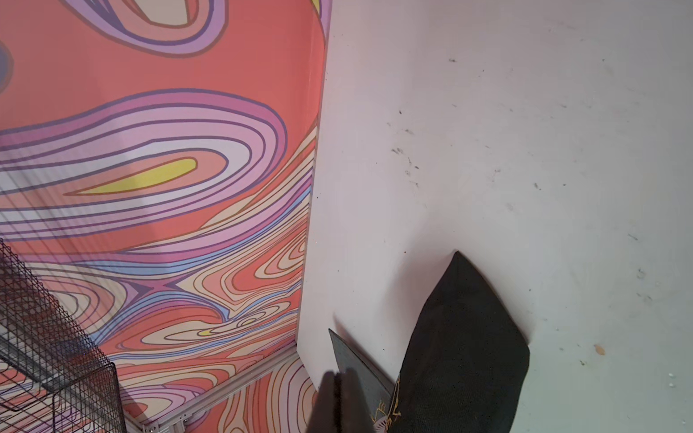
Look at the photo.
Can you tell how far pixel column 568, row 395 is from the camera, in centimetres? around 24.7 cm
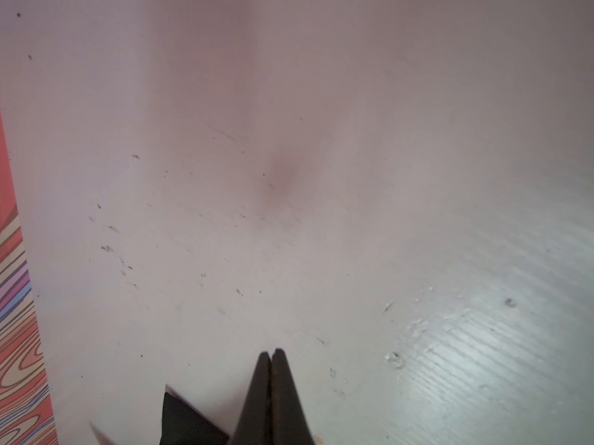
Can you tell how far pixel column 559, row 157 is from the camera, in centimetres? around 9.3 cm
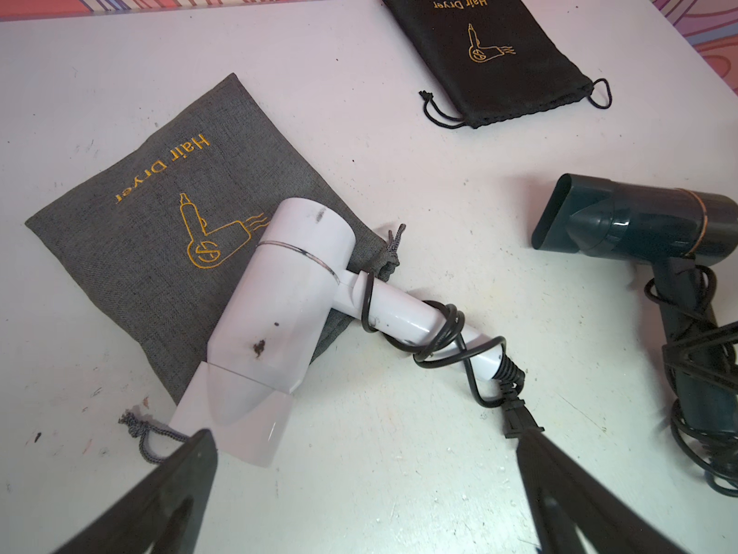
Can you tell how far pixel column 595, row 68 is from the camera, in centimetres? around 43.5 cm
